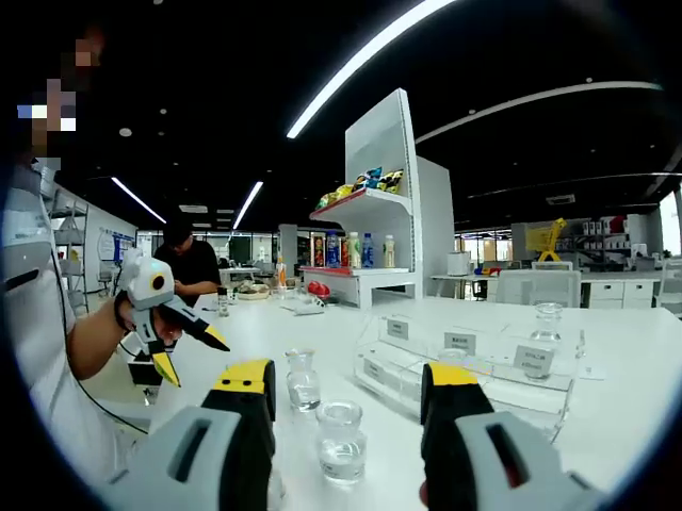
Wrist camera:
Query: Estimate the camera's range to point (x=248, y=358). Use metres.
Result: 0.419 metres
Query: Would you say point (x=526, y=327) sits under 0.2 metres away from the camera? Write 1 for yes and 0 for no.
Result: 0
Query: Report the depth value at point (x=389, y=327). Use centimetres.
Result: 37.5 centimetres
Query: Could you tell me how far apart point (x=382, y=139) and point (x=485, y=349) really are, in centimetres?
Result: 141.3 centimetres
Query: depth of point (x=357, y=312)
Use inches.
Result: 35.3 inches
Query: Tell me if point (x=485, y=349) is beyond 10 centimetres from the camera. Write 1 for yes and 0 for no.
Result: 1
